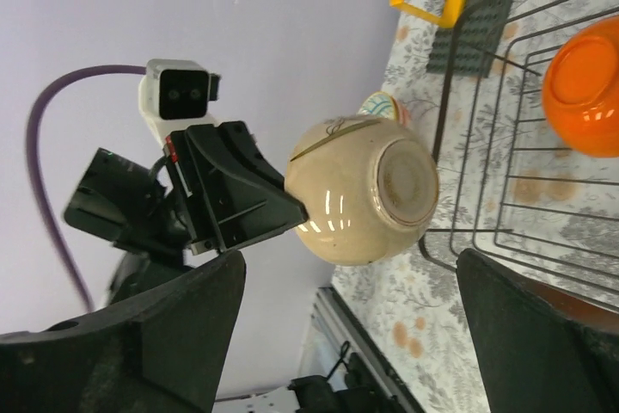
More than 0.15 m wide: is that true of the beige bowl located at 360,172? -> No
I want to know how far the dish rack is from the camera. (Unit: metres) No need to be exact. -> 0.34 m
